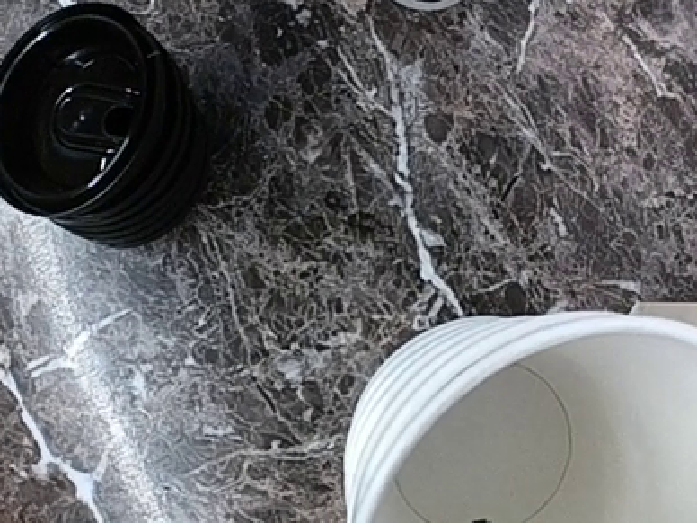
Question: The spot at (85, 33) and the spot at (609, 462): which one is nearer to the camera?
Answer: spot at (609, 462)

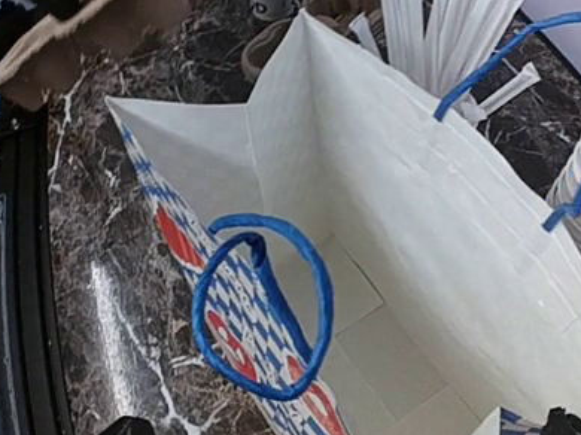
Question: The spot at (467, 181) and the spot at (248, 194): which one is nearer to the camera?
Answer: spot at (467, 181)

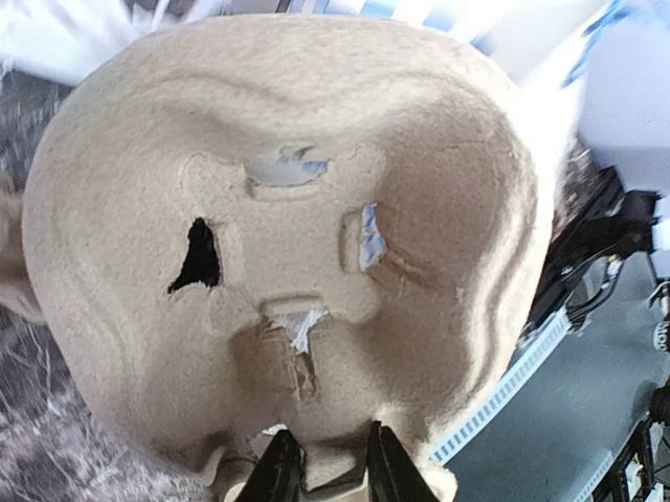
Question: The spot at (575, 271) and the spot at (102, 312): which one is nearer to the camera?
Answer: spot at (102, 312)

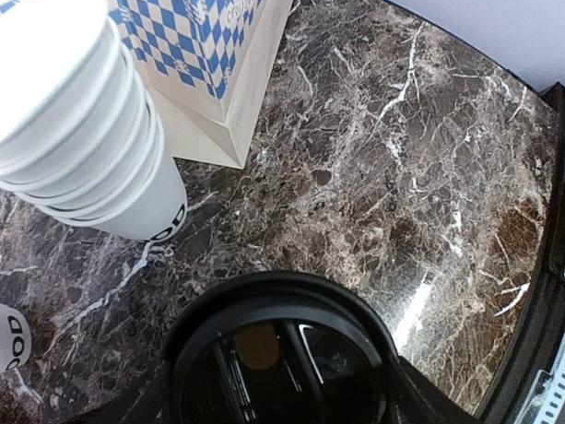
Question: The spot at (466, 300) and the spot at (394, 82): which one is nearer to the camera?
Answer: spot at (466, 300)

